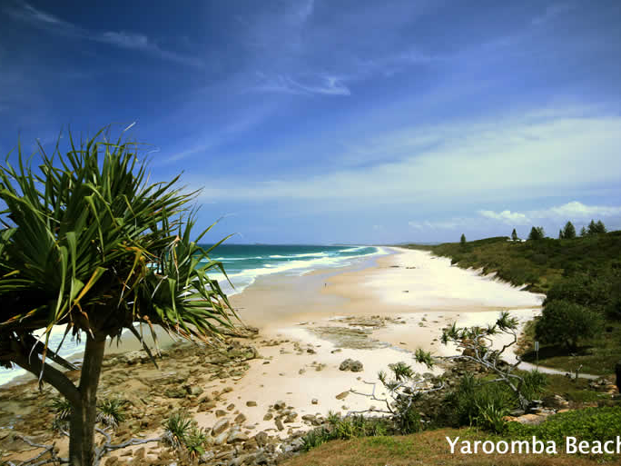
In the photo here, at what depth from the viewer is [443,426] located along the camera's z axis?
6525 mm

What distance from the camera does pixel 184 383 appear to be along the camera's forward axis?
32.1 ft

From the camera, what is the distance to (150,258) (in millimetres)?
3101

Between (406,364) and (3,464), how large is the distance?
10.1 m

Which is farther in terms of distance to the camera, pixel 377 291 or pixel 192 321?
pixel 377 291

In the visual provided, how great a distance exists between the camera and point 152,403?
28.3ft

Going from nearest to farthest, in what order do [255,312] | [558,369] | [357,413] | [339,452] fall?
1. [339,452]
2. [357,413]
3. [558,369]
4. [255,312]

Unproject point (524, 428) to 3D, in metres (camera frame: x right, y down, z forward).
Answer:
(3.35, 3.07, 5.37)

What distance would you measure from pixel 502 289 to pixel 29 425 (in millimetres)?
27320

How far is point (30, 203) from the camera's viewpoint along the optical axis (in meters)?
2.67

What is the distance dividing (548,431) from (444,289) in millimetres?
22572

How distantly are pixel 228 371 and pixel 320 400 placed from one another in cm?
361

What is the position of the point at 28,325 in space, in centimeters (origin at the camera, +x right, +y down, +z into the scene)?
(-232, 76, 268)

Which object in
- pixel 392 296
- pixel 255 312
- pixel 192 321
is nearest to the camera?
pixel 192 321

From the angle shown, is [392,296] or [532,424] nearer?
[532,424]

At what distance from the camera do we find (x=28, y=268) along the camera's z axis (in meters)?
2.57

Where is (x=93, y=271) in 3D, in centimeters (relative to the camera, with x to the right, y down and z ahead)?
(-180, 32, 272)

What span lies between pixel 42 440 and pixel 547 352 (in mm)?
14404

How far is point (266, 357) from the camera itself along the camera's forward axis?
12.0m

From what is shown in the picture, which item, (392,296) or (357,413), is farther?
(392,296)

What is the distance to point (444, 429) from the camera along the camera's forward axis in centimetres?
617

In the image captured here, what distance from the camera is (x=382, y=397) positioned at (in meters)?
8.87

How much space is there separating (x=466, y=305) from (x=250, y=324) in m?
13.0
